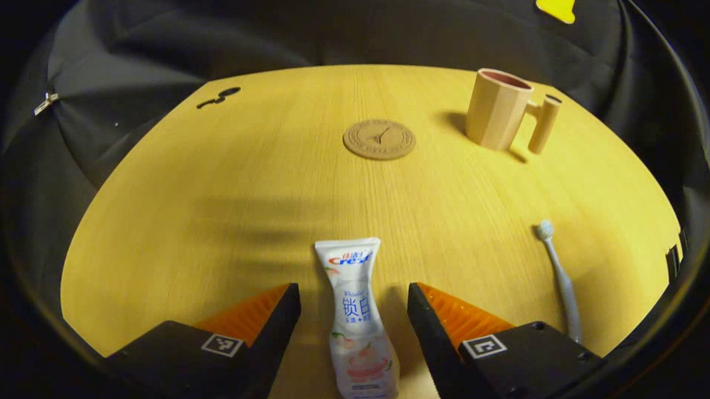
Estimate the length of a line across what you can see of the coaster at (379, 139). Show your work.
Real size ≈ 9.4 cm
Opposite edges: (343, 139), (415, 139)
Size in the image = 415 - 343 = 72 px
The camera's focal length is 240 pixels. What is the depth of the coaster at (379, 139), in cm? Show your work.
Distance from the camera = focal length * real size / size in the image = 240 * 9.4 / 72 = 31.3 cm
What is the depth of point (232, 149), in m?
0.297
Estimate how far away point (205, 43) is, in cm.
40.8
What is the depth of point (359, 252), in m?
0.165
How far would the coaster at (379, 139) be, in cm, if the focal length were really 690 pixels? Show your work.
Distance from the camera = focal length * real size / size in the image = 690 * 9.4 / 72 = 90.1 cm
